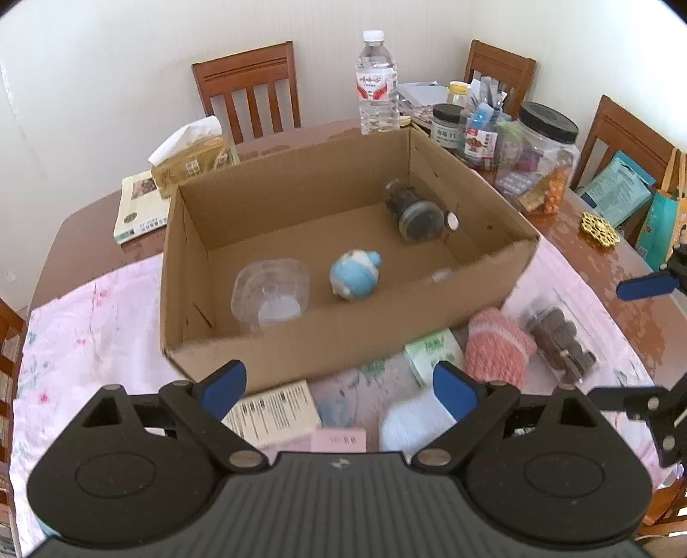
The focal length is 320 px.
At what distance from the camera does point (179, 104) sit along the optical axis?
97.7 cm

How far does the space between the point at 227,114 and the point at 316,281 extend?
105.6 cm

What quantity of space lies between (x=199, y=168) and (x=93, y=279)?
237mm

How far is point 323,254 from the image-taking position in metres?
0.368

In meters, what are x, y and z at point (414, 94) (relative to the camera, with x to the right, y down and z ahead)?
(0.289, -0.757, 1.054)

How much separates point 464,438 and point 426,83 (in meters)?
1.486

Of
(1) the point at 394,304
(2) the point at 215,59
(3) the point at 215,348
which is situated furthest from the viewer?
(2) the point at 215,59

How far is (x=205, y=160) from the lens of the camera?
0.434 meters

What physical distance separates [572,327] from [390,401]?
18.9cm

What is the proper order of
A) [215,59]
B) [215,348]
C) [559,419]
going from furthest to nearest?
[215,59]
[215,348]
[559,419]

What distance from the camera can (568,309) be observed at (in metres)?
0.296

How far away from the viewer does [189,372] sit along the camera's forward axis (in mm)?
198

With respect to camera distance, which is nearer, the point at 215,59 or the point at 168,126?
the point at 215,59

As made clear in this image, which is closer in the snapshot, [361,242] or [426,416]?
[426,416]

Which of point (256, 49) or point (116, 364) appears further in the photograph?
point (256, 49)

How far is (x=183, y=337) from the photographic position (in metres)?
0.211

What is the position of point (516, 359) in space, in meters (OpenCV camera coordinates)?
(0.145, 0.057, 0.229)

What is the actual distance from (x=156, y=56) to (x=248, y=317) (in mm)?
1177

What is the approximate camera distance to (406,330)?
0.243m

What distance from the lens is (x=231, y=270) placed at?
1.185ft

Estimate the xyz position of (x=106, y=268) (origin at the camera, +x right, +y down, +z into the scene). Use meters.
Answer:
(-0.349, -0.031, 0.386)

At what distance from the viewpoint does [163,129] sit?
3.349 feet

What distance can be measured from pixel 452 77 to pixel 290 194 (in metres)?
1.420
